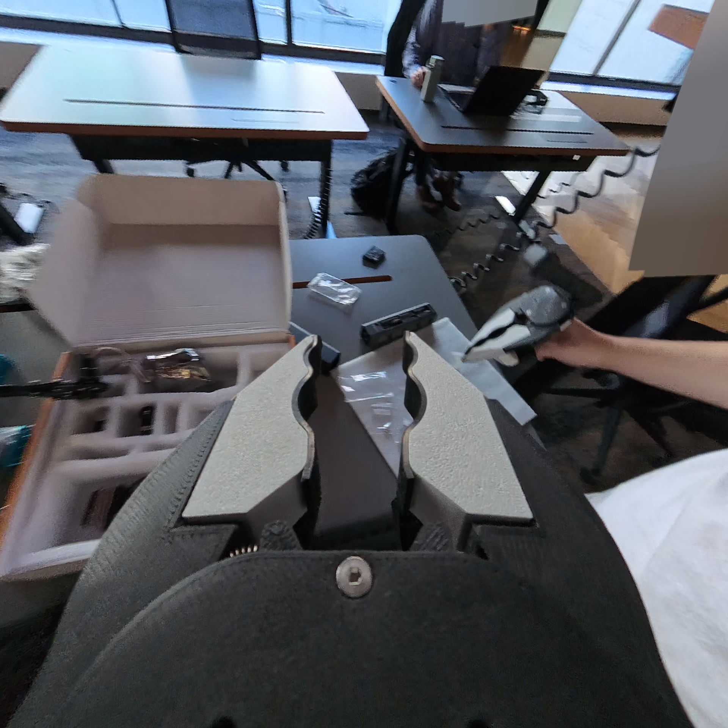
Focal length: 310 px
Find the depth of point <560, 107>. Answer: 1.81 m
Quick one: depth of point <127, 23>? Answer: 2.28 m
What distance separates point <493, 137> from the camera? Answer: 1.45 m
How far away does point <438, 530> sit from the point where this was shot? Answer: 0.06 m
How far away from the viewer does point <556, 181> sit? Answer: 2.80 m
